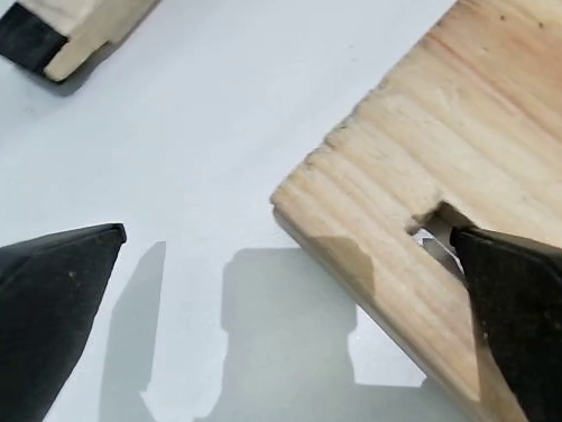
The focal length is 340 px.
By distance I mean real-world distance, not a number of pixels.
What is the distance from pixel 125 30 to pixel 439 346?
0.535 feet

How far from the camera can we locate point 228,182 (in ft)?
0.43

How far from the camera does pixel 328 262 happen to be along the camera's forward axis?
0.325 feet

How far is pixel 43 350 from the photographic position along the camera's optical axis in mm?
70

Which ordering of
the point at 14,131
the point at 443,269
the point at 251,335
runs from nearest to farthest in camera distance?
the point at 443,269
the point at 251,335
the point at 14,131

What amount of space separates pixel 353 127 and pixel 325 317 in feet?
0.20

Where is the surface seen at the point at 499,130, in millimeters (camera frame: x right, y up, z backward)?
(64, 24, -99)

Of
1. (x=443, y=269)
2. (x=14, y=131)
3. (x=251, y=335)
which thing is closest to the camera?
(x=443, y=269)

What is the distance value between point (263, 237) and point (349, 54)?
0.08 metres

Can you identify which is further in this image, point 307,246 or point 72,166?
point 72,166

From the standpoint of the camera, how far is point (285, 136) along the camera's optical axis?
0.427 ft

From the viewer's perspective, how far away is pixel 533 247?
69 mm

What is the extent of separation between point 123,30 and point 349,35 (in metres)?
0.09

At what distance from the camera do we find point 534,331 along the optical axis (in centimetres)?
6.5

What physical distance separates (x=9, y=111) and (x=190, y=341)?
12.8cm

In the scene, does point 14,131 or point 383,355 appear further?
point 14,131

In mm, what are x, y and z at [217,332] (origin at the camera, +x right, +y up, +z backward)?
(-22, -42, -118)

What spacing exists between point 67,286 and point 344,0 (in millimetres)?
141

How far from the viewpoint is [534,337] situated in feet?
0.21

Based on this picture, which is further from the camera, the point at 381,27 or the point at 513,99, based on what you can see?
the point at 381,27

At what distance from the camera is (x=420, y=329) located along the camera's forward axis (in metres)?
0.09

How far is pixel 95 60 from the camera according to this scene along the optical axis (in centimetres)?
15.1

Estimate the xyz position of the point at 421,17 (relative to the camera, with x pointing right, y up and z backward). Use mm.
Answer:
(55, 75, -132)
